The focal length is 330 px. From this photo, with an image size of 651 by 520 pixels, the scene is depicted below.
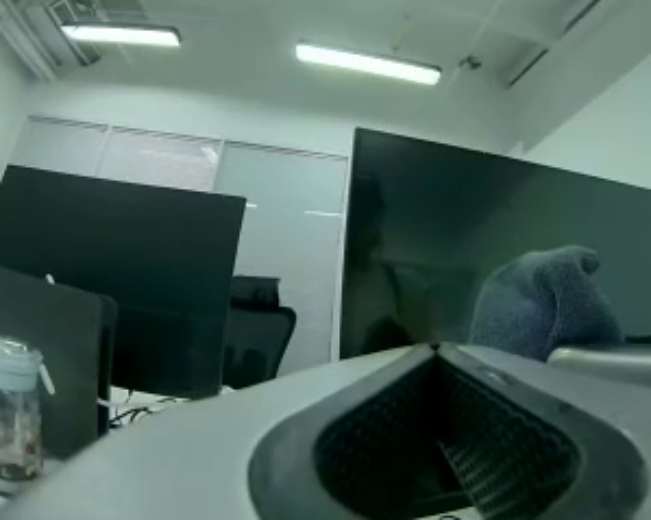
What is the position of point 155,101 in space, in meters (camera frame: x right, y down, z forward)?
(-1.755, -1.452, 3.009)

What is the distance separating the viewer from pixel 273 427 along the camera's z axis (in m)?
0.087

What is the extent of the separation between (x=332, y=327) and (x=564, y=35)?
343.2 centimetres

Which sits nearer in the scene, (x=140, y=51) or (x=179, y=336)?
(x=179, y=336)

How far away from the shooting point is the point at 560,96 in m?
2.257

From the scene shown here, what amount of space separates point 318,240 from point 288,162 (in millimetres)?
775

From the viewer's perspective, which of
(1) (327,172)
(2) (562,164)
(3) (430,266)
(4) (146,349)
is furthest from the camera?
(1) (327,172)

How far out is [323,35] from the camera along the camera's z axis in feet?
9.792

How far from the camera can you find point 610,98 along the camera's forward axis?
1.489 meters

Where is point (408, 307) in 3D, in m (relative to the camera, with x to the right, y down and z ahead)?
(0.071, 0.044, 0.290)

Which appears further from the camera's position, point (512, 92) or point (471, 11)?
point (512, 92)

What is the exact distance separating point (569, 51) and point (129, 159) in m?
4.291

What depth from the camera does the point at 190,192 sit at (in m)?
0.646

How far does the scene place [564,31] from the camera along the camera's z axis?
1998 millimetres

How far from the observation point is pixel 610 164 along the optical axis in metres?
1.560

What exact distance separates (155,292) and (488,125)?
3.536 metres

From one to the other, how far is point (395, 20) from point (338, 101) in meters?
0.988

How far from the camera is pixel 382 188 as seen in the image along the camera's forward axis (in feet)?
1.030

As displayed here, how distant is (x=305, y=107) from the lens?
9.941 feet

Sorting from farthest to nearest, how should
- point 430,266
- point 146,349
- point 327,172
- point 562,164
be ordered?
point 327,172 > point 562,164 > point 146,349 > point 430,266

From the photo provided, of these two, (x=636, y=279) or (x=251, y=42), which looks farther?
(x=251, y=42)

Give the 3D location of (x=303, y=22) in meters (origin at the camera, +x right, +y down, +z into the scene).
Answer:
(-0.354, -2.340, 2.841)

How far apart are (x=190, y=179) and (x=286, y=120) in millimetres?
1023
